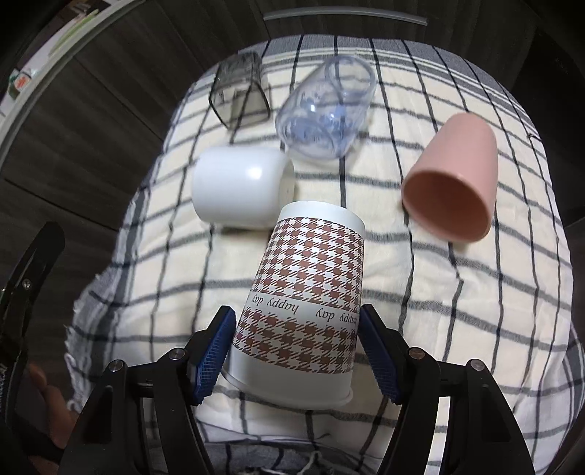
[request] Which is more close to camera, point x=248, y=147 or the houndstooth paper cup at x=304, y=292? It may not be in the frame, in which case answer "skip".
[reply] houndstooth paper cup at x=304, y=292
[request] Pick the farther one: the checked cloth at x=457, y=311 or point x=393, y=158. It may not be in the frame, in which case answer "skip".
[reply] point x=393, y=158
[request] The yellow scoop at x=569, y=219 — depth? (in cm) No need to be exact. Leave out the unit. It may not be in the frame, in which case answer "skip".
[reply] skip
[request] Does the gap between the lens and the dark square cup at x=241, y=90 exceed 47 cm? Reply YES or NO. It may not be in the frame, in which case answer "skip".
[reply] NO
